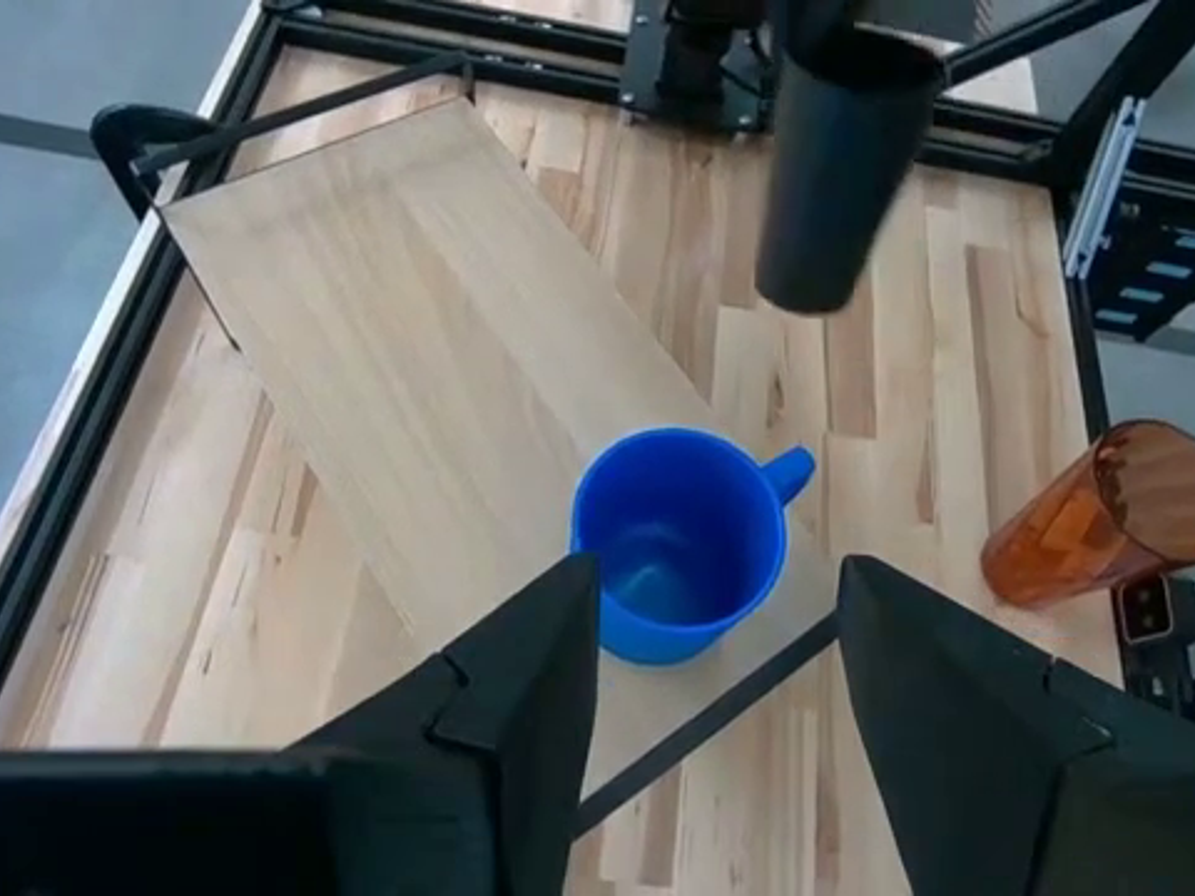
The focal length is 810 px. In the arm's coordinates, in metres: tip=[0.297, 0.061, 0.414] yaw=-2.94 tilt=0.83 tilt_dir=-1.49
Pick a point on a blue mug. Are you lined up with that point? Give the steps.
Blue mug: at (680, 521)
Going straight down, the gripper lands at: (588, 802)
Gap right in the image ≈ 0.031 m
Gap up in the image ≈ 0.114 m
Image right, in the arm's axes = (cos(yaw), sin(yaw)) = (cos(-2.94), sin(-2.94)) = (-0.980, -0.200)
Image up, in the arm's axes = (-sin(yaw), cos(yaw)) = (0.200, -0.980)
Move = gap right × image right + gap up × image up = 0.031 × (-0.980, -0.200) + 0.114 × (0.200, -0.980) = (-0.008, -0.118) m
Goal = tip + move = (0.297, 0.061) + (-0.008, -0.118) = (0.289, -0.057) m
Distance to move = √((-0.008)² + (-0.118)²) = 0.118 m
Lined up (within 0.02 m)? 0.118 ≥ 0.02, so no
